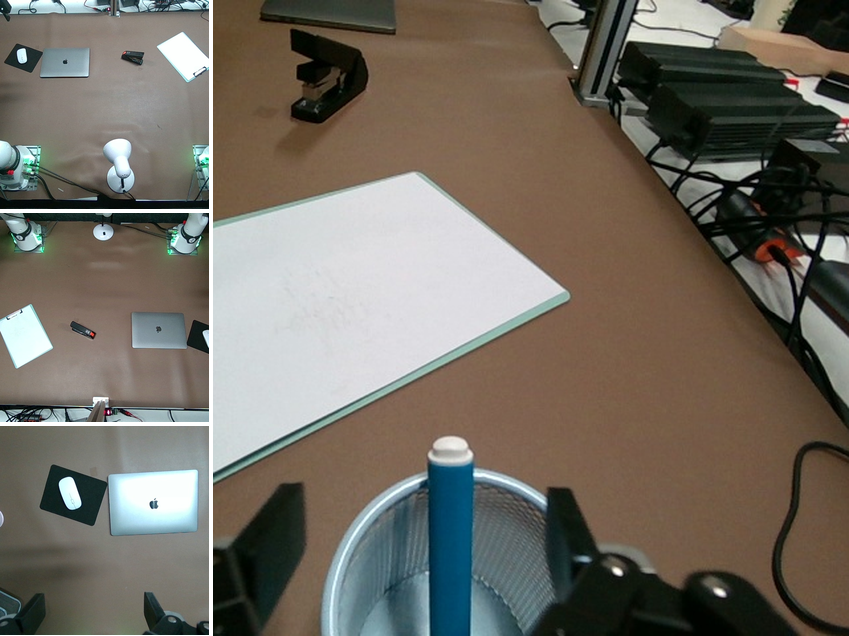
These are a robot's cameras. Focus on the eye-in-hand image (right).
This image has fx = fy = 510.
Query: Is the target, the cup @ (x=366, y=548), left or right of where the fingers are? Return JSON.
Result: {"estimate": "left"}
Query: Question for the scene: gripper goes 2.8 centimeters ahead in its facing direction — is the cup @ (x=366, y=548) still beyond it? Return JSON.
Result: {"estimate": false}
